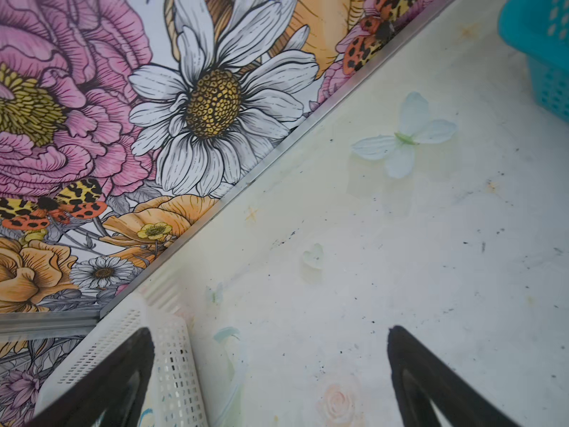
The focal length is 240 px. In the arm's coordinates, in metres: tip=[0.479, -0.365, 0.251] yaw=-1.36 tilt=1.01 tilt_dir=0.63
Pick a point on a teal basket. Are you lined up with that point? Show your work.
Teal basket: pixel (554, 52)
Where the gripper would land if it went straight down: (379, 326)
Offset right in the picture ≈ 0.165 m
Offset up in the picture ≈ 0.164 m
Picture right, in the arm's axes = (cos(yaw), sin(yaw)) = (cos(-1.36), sin(-1.36)) = (0.209, -0.978)
Picture up, in the arm's axes = (-sin(yaw), cos(yaw)) = (0.978, 0.209)
Move = offset right × picture right + offset up × picture up = 0.165 × (0.209, -0.978) + 0.164 × (0.978, 0.209) = (0.195, -0.127) m
Goal = tip + move = (0.479, -0.365) + (0.195, -0.127) = (0.674, -0.492) m
Distance to move = √(0.195² + (-0.127)²) = 0.233 m
Lined up (within 0.02 m)? 0.233 ≥ 0.02, so no
